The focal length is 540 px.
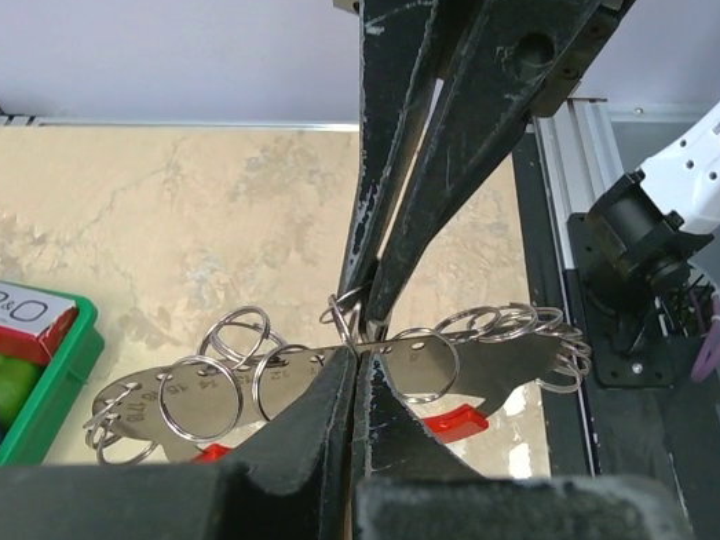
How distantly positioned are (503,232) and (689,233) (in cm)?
21.9

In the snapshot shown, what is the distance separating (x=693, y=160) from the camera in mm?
373

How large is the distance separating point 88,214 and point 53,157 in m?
0.117

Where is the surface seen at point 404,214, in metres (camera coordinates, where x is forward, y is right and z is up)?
(0.128, 0.011, 0.013)

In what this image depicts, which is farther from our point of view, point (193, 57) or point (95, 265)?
point (193, 57)

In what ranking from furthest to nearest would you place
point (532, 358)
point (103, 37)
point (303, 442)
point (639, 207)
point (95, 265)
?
point (103, 37) → point (95, 265) → point (639, 207) → point (532, 358) → point (303, 442)

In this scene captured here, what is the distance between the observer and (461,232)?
1.942 ft

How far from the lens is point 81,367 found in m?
0.503

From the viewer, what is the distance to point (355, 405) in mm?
103

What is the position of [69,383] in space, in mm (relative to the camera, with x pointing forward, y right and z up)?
(489, -259, -101)

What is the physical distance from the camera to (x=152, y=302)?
1.840 ft

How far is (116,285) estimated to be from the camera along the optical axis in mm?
575

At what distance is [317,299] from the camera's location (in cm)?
55.3

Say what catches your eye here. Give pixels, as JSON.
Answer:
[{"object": "small thin silvery metal keyring", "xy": [337, 316]}]

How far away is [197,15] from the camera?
2.085ft

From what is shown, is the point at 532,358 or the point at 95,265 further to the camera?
the point at 95,265

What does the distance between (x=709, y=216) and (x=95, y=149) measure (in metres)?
0.676

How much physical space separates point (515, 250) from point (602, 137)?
211 millimetres
